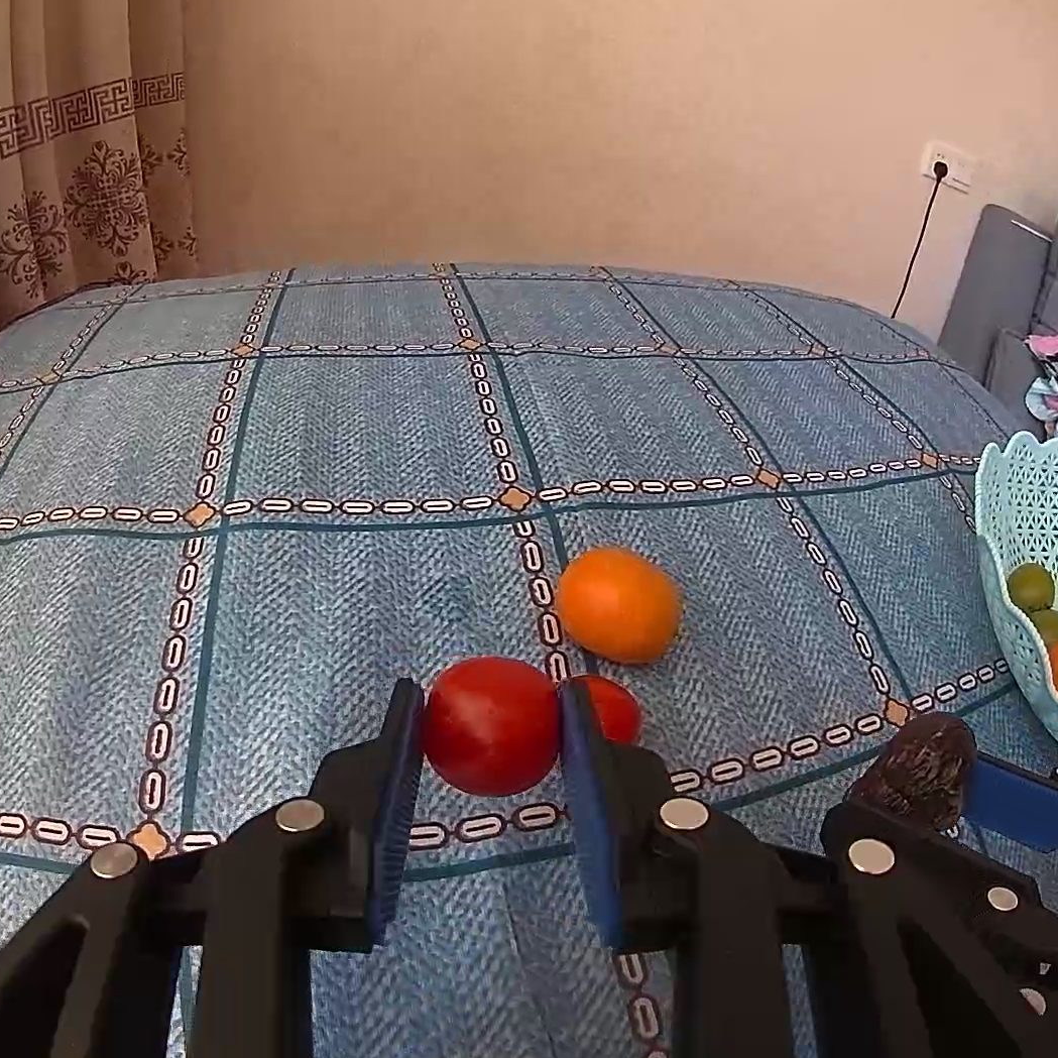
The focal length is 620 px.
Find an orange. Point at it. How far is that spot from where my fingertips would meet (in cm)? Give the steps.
Where the fingertips would meet: pixel (485, 707), depth ≈ 13.1 cm
Orange: pixel (620, 605), depth ≈ 18.8 cm
Forward = object depth − fingertip depth = 18.8 − 13.1 = 5.7 cm
Right of the fingertips ≈ 4.2 cm
Down from the fingertips ≈ -1.6 cm
Straight-line distance = √(forward² + right² + down²) = √(5.7² + 4.2² + (-1.6)²) = 7.3 cm
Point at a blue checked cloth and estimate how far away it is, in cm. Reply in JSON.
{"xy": [343, 449], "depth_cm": 26.5}
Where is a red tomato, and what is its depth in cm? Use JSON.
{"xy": [491, 721], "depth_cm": 11.3}
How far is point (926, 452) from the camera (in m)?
0.303
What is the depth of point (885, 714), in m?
0.191
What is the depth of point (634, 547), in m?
0.243
